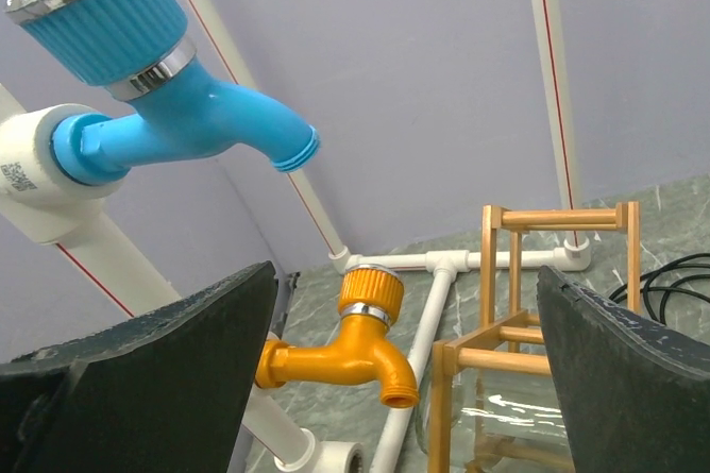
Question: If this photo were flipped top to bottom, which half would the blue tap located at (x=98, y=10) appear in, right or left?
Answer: left

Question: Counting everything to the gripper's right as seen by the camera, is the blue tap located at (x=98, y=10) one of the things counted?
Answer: no

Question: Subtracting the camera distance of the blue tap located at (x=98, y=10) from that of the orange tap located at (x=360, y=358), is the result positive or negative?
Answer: positive

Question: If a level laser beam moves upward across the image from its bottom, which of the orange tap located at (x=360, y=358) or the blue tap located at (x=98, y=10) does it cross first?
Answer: the orange tap

